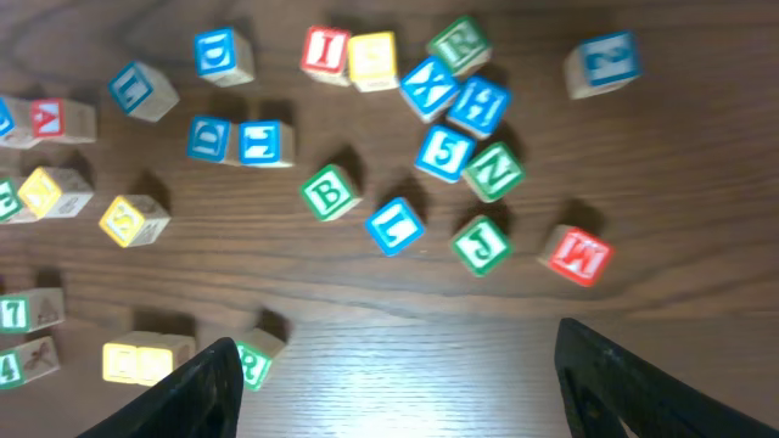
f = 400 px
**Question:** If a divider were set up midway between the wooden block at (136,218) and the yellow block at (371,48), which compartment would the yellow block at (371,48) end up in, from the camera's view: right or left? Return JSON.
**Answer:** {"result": "right"}

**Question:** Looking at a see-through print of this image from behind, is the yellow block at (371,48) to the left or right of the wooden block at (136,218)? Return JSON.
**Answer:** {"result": "left"}

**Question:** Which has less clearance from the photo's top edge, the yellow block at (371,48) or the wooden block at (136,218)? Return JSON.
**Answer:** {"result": "the yellow block"}

